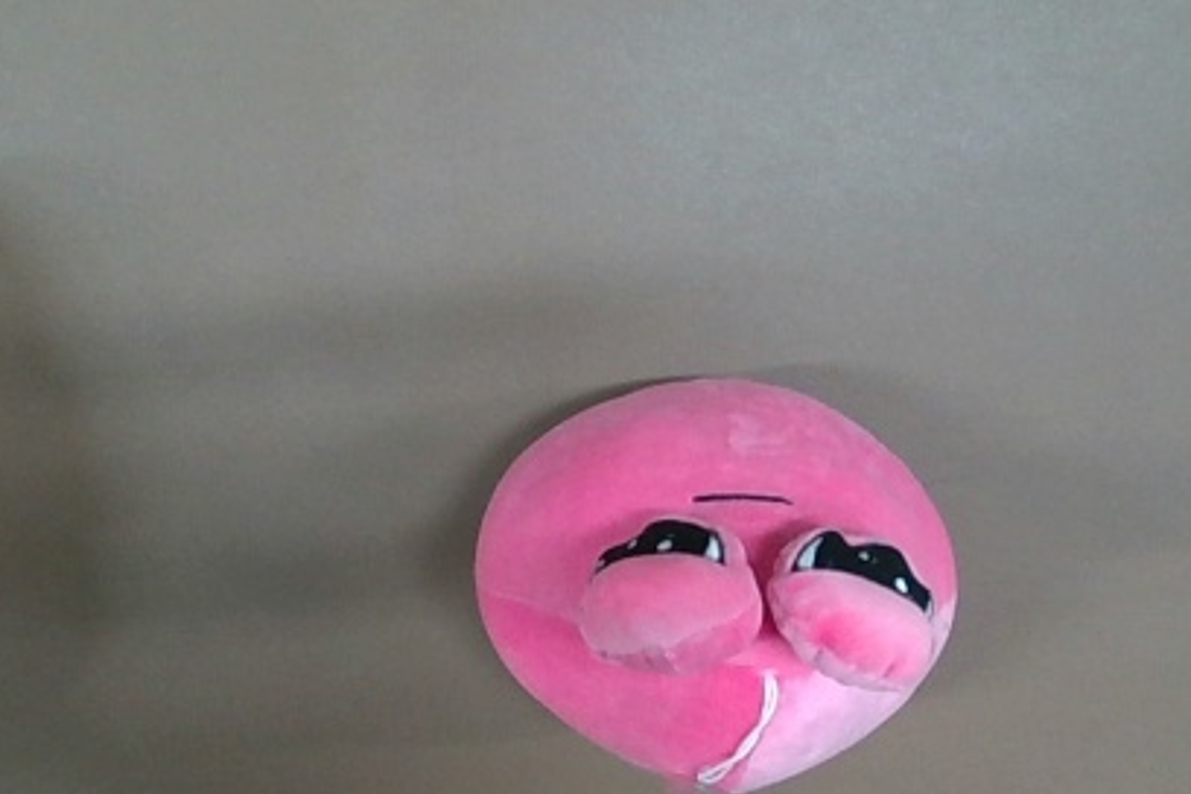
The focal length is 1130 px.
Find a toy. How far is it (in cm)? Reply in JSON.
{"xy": [716, 582], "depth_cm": 32.7}
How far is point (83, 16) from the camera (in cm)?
45.3
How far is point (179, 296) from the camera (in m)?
0.482
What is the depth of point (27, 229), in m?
0.474
